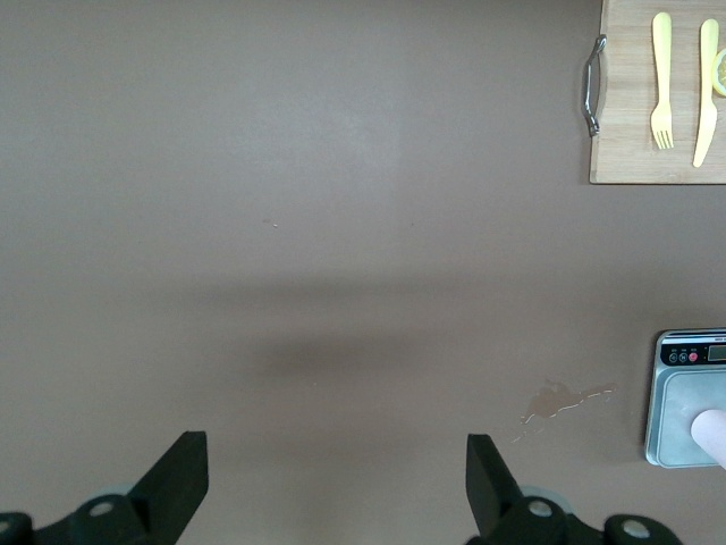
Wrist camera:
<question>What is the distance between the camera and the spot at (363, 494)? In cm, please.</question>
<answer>around 63 centimeters</answer>
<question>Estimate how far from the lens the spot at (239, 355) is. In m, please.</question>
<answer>around 0.58 meters</answer>
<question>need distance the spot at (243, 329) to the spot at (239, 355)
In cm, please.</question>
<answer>around 4 centimeters</answer>
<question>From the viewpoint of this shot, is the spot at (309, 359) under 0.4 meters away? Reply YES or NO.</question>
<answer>NO</answer>
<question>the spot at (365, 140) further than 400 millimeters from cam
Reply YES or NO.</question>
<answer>YES</answer>
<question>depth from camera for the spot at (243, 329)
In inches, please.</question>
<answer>around 22 inches</answer>
